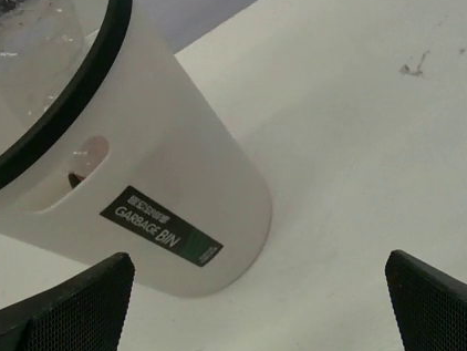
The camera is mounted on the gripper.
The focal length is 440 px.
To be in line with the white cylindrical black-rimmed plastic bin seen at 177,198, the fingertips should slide 56 mm left.
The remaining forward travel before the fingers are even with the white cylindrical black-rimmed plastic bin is 108 mm.
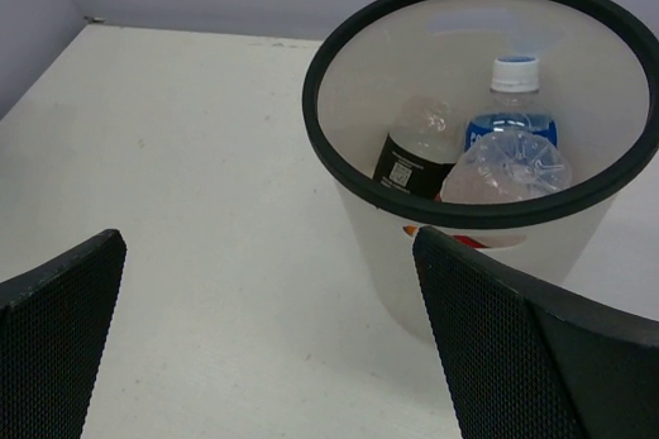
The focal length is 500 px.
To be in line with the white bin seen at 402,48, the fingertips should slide 97 mm right.
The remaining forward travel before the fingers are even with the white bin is 222 mm.
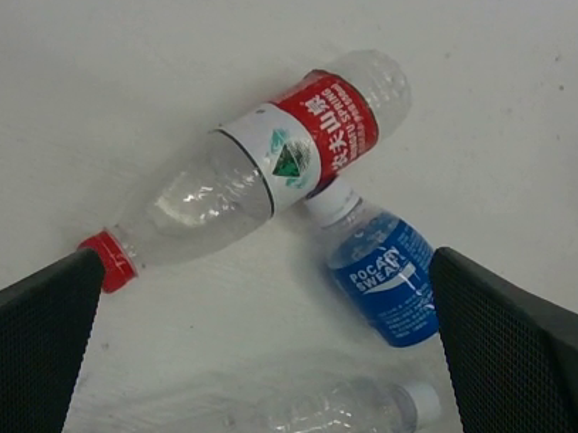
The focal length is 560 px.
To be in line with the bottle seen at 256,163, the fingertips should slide 9 mm left.
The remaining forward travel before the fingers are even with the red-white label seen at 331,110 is 176 mm.
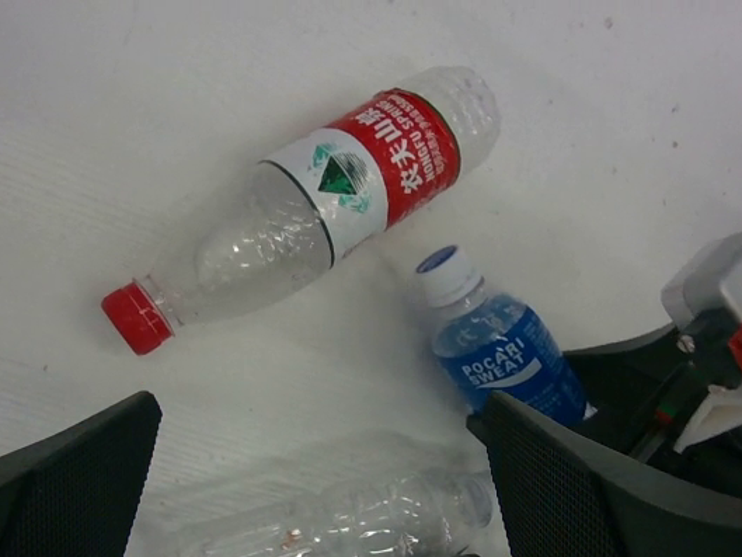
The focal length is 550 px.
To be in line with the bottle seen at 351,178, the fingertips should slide 13 mm right.
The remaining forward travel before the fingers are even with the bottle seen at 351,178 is 147 mm.
